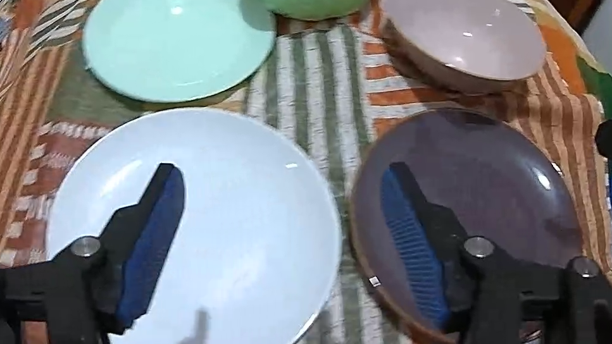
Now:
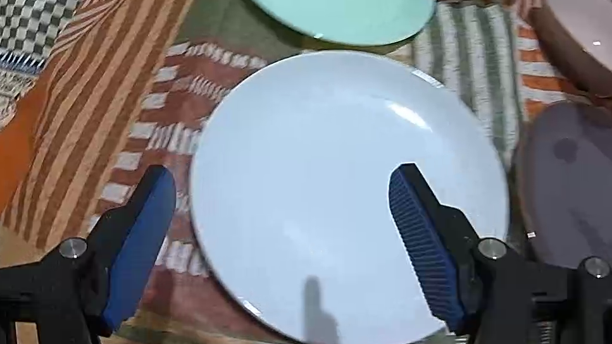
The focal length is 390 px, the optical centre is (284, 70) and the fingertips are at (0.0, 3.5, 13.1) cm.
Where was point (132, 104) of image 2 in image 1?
[17, 181]
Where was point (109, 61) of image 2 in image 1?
[2, 145]
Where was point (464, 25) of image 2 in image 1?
[304, 56]
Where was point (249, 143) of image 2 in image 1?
[91, 206]
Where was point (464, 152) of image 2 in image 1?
[292, 190]
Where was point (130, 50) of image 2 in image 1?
[16, 133]
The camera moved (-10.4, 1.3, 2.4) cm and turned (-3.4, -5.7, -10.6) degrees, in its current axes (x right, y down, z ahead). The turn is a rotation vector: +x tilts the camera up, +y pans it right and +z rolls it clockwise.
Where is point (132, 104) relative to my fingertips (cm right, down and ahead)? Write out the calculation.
Match in image 1: (17, 181)
Lens distortion: too large to triangulate
Estimated depth ≈ 27.2 cm
Right of the camera ≈ -11.2 cm
Down from the camera ≈ 2.5 cm
Offset = (right, down, depth) - fingertips = (-11.2, 2.5, 27.2) - (0.0, 3.5, 13.1) = (-11.2, -1.0, 14.1) cm
If I closed now, would that point be between the fingertips? no
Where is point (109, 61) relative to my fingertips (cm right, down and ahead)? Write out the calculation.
Match in image 1: (2, 145)
Lens distortion: too large to triangulate
Estimated depth ≈ 30.7 cm
Right of the camera ≈ -14.9 cm
Down from the camera ≈ -0.7 cm
Offset = (right, down, depth) - fingertips = (-14.9, -0.7, 30.7) - (0.0, 3.5, 13.1) = (-14.9, -4.2, 17.6) cm
If I closed now, would that point be between the fingertips? no
